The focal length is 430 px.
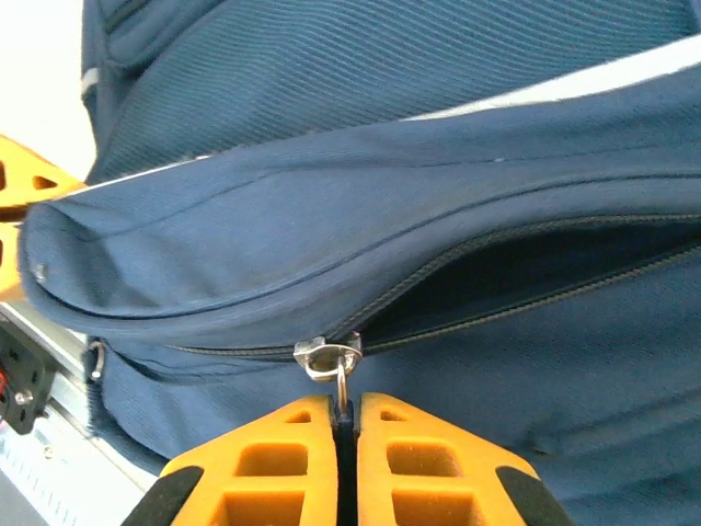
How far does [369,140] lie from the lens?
0.115 m

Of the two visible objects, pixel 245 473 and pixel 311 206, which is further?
pixel 311 206

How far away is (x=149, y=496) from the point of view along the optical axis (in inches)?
2.22

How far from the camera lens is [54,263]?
12.4 centimetres

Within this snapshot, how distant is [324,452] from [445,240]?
5.4 centimetres

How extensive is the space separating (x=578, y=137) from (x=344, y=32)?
0.233 ft

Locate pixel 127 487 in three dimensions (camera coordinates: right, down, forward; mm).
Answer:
(-165, 165, 311)

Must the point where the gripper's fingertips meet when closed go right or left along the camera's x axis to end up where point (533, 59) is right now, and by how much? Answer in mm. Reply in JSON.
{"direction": "right", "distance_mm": 45}

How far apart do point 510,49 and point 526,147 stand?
0.026 meters

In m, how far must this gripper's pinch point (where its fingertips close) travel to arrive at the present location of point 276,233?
0.058

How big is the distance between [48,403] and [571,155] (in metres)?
0.422

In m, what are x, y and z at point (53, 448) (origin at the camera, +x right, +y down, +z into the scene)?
(-0.246, 0.153, 0.348)

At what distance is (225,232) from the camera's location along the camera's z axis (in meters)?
0.131

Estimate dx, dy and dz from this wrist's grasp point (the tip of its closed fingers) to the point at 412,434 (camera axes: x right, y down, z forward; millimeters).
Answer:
(9, -6, -21)

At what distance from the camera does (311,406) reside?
0.084 metres

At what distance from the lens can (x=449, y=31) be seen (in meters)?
0.113

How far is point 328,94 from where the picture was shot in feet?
0.414

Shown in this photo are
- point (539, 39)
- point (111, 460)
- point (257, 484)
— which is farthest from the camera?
point (111, 460)

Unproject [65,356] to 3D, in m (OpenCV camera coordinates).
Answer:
(-0.230, 0.076, 0.339)

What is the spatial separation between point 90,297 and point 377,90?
0.101 meters

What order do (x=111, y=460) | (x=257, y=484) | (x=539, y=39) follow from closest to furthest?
(x=257, y=484), (x=539, y=39), (x=111, y=460)

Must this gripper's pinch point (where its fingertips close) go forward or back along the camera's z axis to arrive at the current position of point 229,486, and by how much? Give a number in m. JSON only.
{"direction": "back", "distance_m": 0.035}

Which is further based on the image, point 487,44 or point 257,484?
point 487,44

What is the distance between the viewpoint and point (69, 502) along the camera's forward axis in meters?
0.338

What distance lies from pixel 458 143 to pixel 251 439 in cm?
8.3

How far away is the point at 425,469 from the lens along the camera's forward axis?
0.073 m

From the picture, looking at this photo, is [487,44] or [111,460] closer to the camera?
[487,44]
